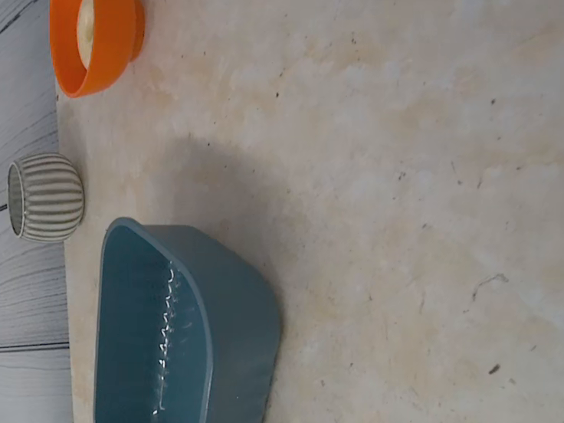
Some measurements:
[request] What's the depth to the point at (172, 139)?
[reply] 42.0 cm
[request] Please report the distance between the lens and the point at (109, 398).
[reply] 43.1 cm
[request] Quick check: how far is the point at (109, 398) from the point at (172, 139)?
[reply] 22.0 cm
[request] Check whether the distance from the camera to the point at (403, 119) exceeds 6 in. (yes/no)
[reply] Yes
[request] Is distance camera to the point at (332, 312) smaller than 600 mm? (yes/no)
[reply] Yes
